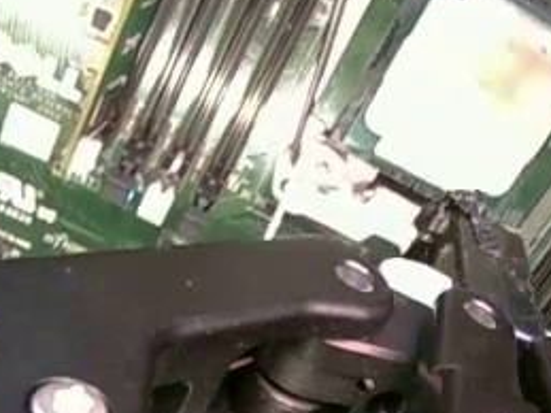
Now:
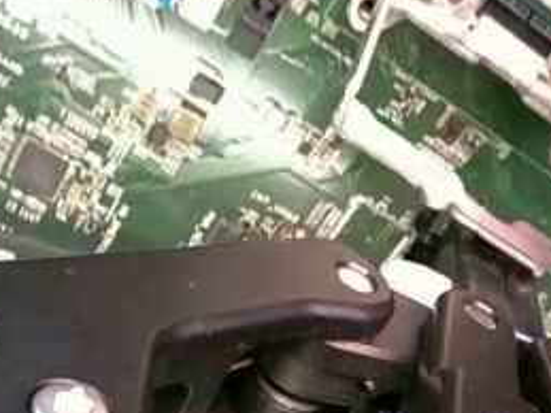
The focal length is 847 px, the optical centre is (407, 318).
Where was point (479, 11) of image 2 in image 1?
[373, 183]
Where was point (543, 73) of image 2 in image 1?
hidden
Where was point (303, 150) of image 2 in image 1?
hidden
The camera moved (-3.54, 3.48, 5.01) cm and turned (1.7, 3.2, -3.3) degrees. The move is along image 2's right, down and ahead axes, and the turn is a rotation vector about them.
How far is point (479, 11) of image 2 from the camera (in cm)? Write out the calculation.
Match in image 1: (373, 183)
Lens distortion: small
Corrected for the turn = (373, 183) rotated by (-1.7, -3.2, 3.3) degrees = (333, 205)
Parallax in y = 205 − 11 = 194 px
Pixels from centre = 205 − 318 = -113 px
Depth = (focal length × move down − pixels from centre × move ahead) / parallax = (847 × 3.48 − (-113) × 5.01) / 194 = (2947.56 − (-566.13)) / 194 = 3513.69 / 194 = 18.1 cm
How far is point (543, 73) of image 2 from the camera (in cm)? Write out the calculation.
Match in image 1: hidden, so can't triangulate
Estimated depth ≈ 18.7 cm
